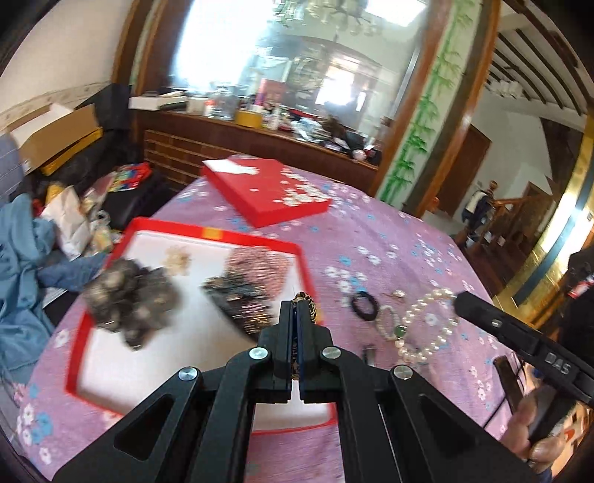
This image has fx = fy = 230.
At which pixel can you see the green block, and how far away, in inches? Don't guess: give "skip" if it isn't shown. skip
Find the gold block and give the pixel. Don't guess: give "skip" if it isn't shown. skip
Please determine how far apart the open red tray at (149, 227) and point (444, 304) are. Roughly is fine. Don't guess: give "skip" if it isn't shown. 23 inches
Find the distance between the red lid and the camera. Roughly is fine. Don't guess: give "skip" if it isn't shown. 18 inches
